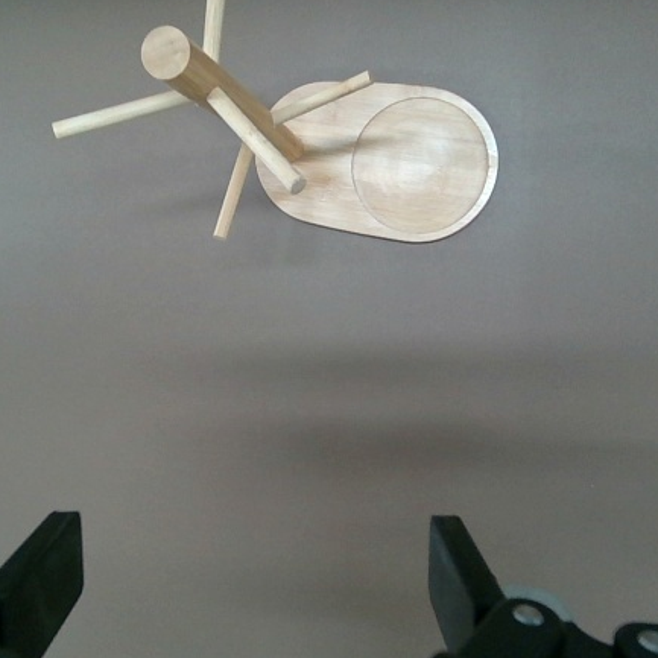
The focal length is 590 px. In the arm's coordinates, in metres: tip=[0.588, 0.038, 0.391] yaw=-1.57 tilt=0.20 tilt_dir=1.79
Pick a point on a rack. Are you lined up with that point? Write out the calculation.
Rack: at (403, 163)
Where the gripper would land: (369, 313)
Error right in the image ≈ 0.031 m
Error up in the image ≈ 0.136 m
Image right, in the arm's axes = (cos(yaw), sin(yaw)) = (cos(-1.57), sin(-1.57)) = (0.001, -1.000)
Image up, in the arm's axes = (-sin(yaw), cos(yaw)) = (1.000, 0.001)
Move = error right · image right + error up · image up = 0.031 · (0.001, -1.000) + 0.136 · (1.000, 0.001) = (0.136, -0.031) m
New position = tip + move = (0.588, 0.038) + (0.136, -0.031) = (0.724, 0.007) m
Length of the move = √(0.136² + (-0.031)²) = 0.139 m
Lined up (within 0.02 m)? 0.139 ≥ 0.02, so no
